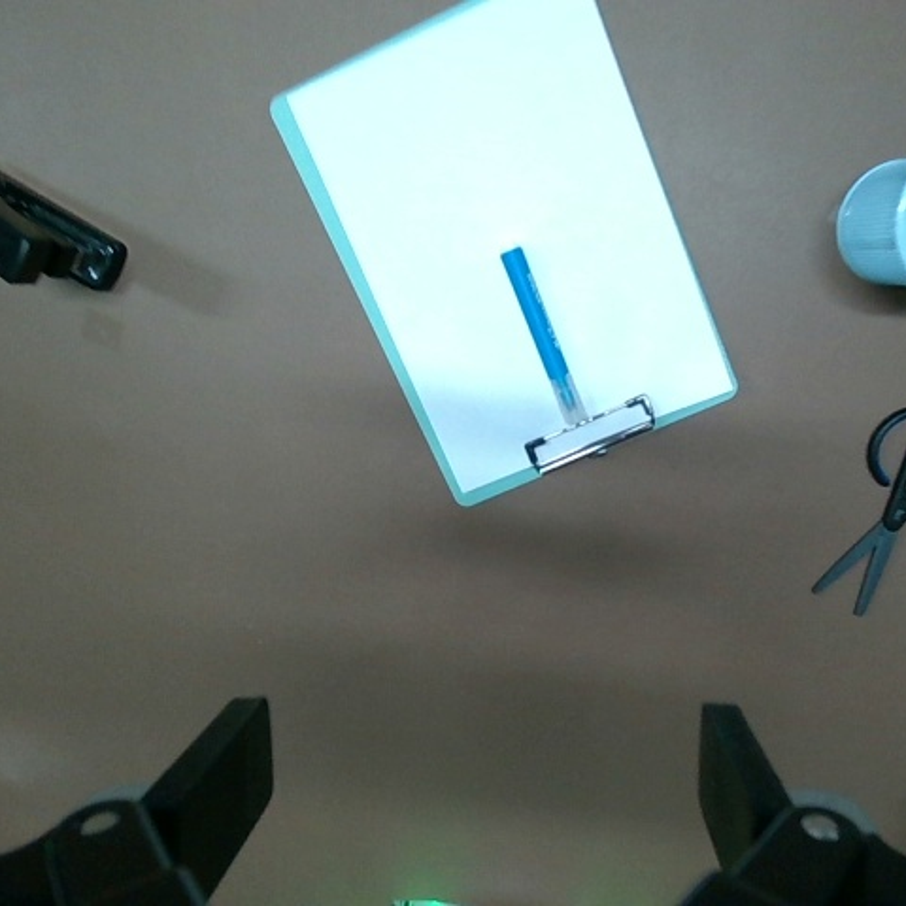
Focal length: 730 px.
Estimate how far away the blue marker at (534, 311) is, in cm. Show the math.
Real span ≈ 13.0 cm
Edges: (510, 250), (578, 424)
Span in the image = √((578 − 510)² + (424 − 250)²) = 187 px
Depth = focal length × real span ÷ span in the image = 730 × 13.0 ÷ 187 = 50.7 cm
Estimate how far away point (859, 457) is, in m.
0.531
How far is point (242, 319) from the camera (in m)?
0.524
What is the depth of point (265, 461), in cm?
54.8
